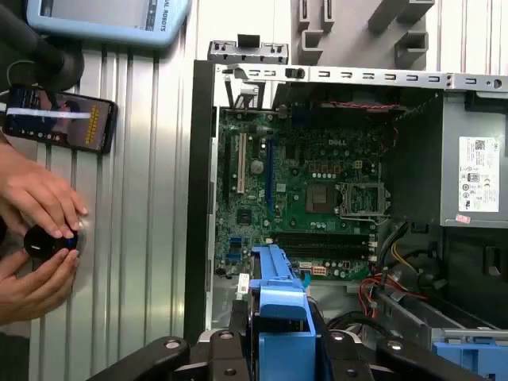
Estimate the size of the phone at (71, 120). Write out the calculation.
Physical span ≈ 16.6 cm
Endpoints: (6, 109), (114, 128)
Span in the image = √((114 - 6)² + (128 - 109)²) = 110 px
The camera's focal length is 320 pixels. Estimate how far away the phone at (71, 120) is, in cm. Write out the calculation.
Distance from the camera = focal length × physical span / span in the image = 320 × 16.6 / 110 = 48.3 cm
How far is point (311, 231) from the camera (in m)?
0.465
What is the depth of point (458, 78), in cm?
30.9
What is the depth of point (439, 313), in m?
0.385
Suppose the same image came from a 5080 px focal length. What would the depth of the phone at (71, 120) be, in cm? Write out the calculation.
Distance from the camera = focal length × physical span / span in the image = 5080 × 16.6 / 110 = 766.6 cm
